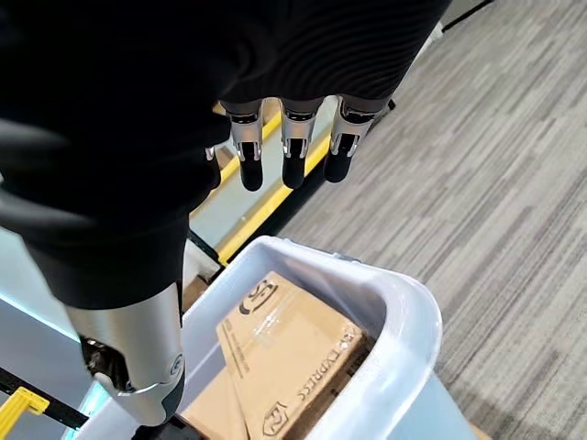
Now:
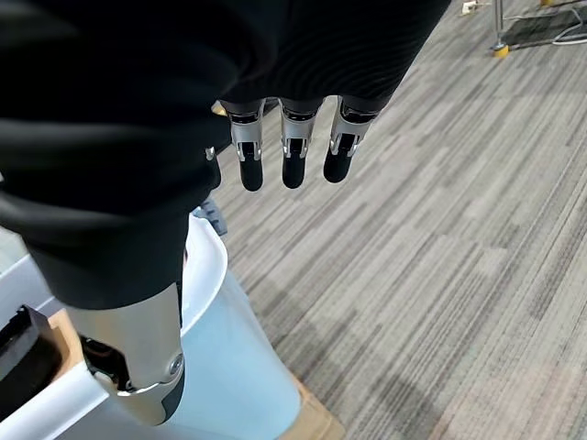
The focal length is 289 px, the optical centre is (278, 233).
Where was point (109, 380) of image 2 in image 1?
on the gripper
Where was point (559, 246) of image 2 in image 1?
out of view
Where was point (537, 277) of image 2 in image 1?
out of view
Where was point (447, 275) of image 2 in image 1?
out of view
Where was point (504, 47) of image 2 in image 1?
out of view
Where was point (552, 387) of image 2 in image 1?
out of view
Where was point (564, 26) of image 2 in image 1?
out of view
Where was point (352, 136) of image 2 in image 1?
on the gripper
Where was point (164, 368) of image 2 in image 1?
on the gripper
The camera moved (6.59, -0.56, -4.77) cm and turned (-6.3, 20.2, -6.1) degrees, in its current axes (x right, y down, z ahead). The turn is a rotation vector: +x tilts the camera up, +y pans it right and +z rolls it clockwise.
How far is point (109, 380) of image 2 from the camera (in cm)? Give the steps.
Match in image 1: it moves with the camera, so can't triangulate
Depth ≈ 8.0 cm
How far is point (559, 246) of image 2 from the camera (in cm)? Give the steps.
Match in image 1: out of view, so can't triangulate
Depth ≈ 56.2 cm
